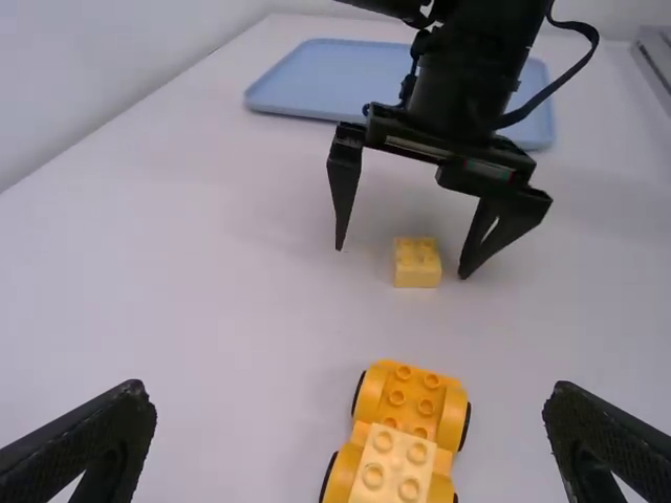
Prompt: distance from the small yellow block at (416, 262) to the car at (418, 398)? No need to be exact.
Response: Roughly 4 inches

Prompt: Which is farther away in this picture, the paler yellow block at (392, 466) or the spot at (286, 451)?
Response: The spot at (286, 451)

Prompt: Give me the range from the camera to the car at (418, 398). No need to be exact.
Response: Roughly 9 inches

